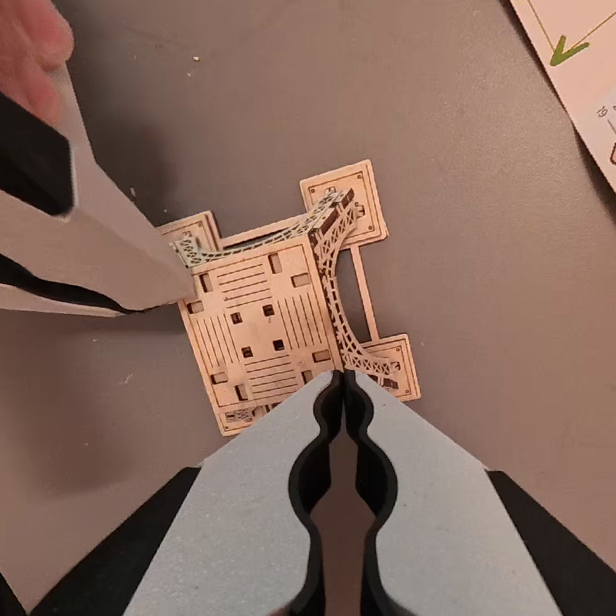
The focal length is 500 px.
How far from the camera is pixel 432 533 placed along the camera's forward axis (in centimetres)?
7.3

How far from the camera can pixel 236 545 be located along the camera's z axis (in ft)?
0.239

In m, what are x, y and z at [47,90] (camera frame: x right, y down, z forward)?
(-0.051, -0.040, 0.114)

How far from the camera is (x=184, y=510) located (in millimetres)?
81

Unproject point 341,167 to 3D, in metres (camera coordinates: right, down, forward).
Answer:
(0.013, -0.044, 0.184)

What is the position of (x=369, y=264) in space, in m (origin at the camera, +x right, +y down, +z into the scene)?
(0.023, -0.013, 0.186)

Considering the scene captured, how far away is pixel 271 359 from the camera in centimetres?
16.3

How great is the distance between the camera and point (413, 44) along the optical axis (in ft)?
0.573

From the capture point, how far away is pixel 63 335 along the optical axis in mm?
220

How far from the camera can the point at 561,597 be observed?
0.061m

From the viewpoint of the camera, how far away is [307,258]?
0.155m

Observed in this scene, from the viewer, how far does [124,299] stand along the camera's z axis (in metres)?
0.136
